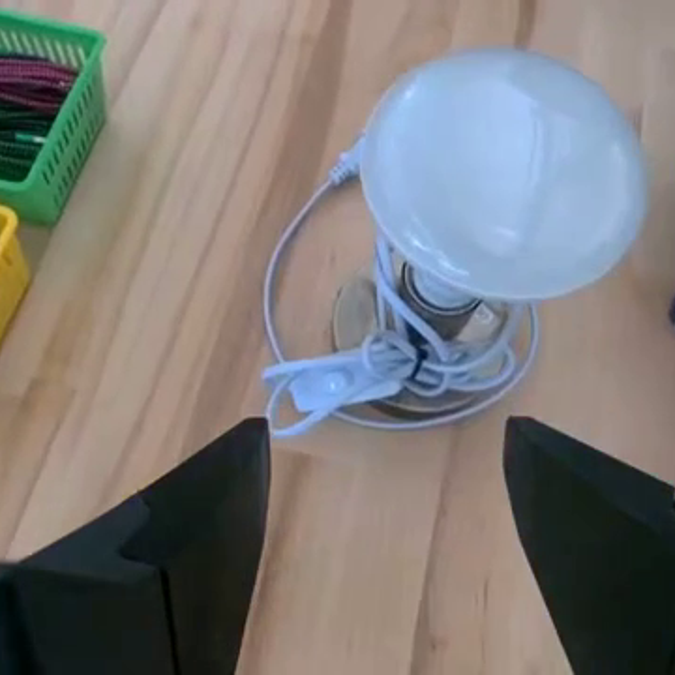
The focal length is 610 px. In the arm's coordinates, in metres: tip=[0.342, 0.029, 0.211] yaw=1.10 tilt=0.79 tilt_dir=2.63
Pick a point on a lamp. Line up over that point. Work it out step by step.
Lamp: pixel (501, 169)
Spot straight below the gripper: (344, 565)
Error right in the picture ≈ 0.042 m
Error up in the picture ≈ 0.100 m
Picture right, in the arm's axes = (cos(yaw), sin(yaw)) = (cos(1.10), sin(1.10)) = (0.454, 0.891)
Picture up, in the arm's axes = (-sin(yaw), cos(yaw)) = (-0.891, 0.454)
Move = error right × picture right + error up × picture up = 0.042 × (0.454, 0.891) + 0.100 × (-0.891, 0.454) = (-0.070, 0.083) m
New position = tip + move = (0.342, 0.029) + (-0.070, 0.083) = (0.272, 0.112) m
Length of the move = √((-0.070)² + 0.083²) = 0.109 m
Lined up to begin with (within 0.02 m)? 0.109 ≥ 0.02, so no
